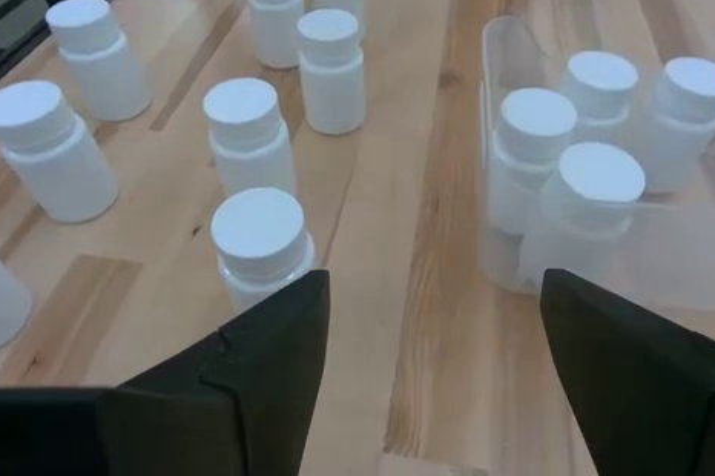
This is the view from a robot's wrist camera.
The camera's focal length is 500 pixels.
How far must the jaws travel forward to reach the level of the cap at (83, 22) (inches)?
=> 8.3 in
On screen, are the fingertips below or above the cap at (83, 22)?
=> Below
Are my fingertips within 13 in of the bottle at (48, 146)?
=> Yep
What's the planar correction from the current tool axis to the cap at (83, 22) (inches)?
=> 7.4 in left / 2.1 in up
